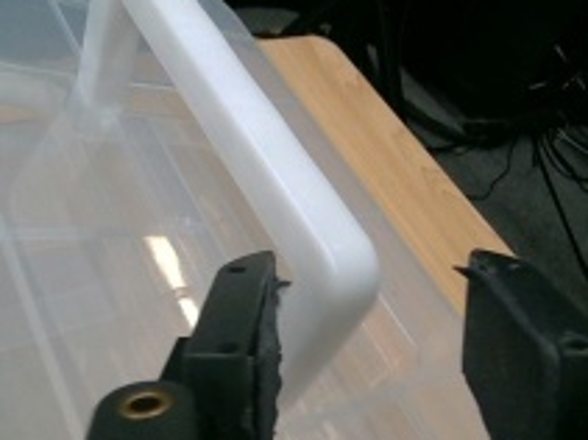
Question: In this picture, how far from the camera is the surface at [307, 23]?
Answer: 146.2 cm.

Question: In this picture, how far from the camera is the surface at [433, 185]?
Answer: 51.9 cm.

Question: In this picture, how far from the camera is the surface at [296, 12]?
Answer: 165.1 cm.

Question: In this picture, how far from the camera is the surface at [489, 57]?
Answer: 156.9 cm.

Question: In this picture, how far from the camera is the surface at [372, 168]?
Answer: 51.5 cm.

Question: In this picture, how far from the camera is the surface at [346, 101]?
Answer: 56.5 cm.

